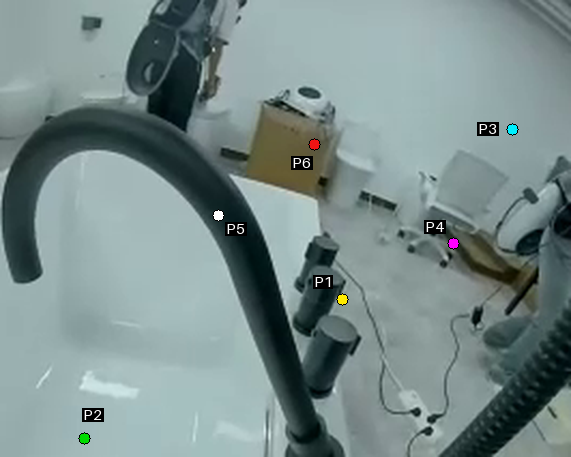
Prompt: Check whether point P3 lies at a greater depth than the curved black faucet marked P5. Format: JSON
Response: {"estimate": true}

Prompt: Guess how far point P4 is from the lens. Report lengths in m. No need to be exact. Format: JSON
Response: {"estimate_m": 3.2}

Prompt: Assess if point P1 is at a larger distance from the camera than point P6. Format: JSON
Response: {"estimate": false}

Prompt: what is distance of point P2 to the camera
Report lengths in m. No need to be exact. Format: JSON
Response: {"estimate_m": 0.6}

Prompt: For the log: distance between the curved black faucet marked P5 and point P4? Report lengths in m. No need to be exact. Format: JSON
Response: {"estimate_m": 3.5}

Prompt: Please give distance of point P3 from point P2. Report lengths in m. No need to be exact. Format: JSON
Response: {"estimate_m": 4.3}

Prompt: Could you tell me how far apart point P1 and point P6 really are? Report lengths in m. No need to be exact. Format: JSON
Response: {"estimate_m": 1.5}

